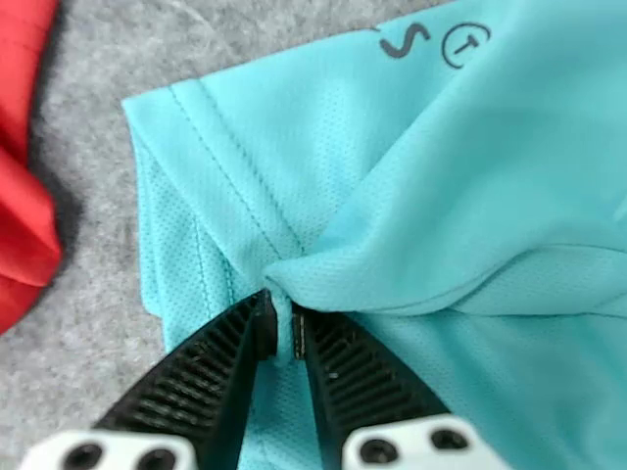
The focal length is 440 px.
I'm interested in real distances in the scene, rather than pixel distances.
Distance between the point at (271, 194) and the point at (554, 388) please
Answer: 97 mm.
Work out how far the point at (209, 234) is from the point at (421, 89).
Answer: 68 mm.
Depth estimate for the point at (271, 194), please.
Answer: 121 mm.
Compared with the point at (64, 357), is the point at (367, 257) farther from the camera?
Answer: No.
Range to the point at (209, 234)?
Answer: 120 mm.
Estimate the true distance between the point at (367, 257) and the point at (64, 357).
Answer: 98 mm.
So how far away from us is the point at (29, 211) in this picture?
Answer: 119 mm.
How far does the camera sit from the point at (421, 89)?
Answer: 117 mm.
